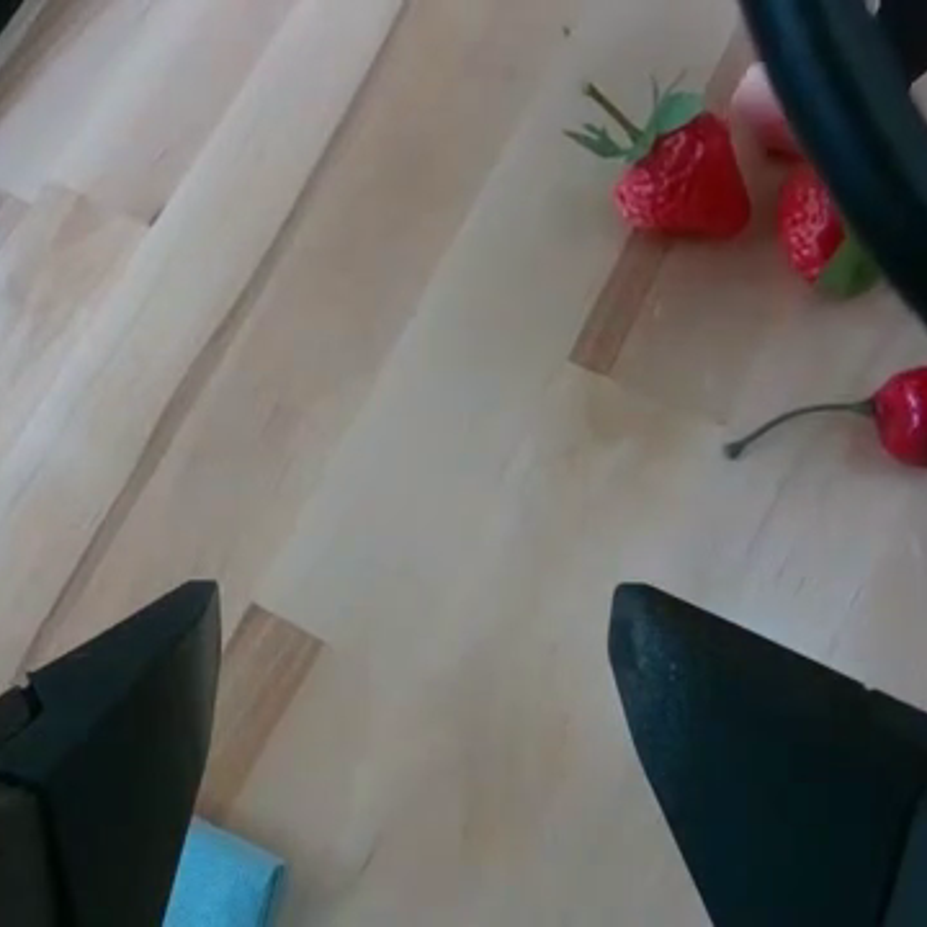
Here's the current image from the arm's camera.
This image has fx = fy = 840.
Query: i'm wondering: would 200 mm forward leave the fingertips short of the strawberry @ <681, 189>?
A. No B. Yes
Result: A
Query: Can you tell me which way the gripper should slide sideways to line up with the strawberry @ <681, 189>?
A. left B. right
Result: B
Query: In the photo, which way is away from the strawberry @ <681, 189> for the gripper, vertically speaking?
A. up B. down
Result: B
